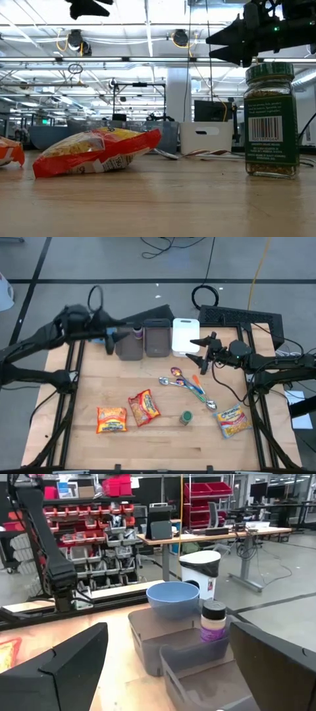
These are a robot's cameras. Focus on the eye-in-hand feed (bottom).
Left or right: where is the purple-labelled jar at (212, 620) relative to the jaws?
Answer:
That's right.
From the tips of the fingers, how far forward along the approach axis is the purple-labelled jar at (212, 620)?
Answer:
Approx. 265 mm.
